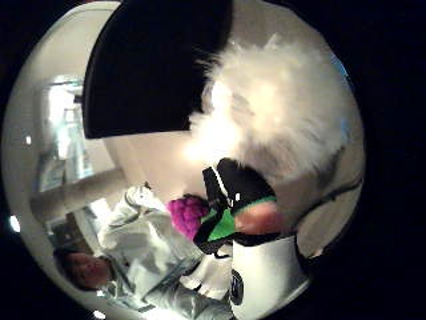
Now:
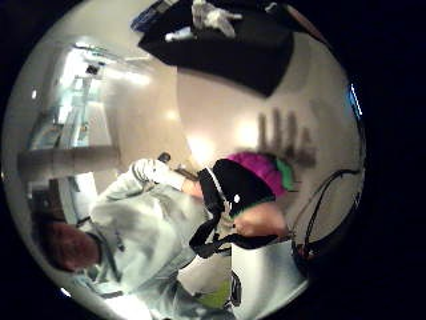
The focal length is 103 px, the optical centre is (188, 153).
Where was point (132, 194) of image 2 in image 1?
[129, 220]
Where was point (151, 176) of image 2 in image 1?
[140, 202]
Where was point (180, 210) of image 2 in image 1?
[171, 228]
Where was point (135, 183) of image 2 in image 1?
[130, 209]
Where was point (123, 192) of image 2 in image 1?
[121, 219]
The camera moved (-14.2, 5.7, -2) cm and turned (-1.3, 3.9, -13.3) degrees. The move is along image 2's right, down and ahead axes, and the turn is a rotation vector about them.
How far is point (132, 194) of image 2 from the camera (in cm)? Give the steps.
Match in image 1: (129, 220)
Lens distortion: too large to triangulate
Depth ≈ 39.9 cm
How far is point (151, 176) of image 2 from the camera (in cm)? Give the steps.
Match in image 1: (140, 202)
Lens distortion: too large to triangulate
Depth ≈ 42.1 cm
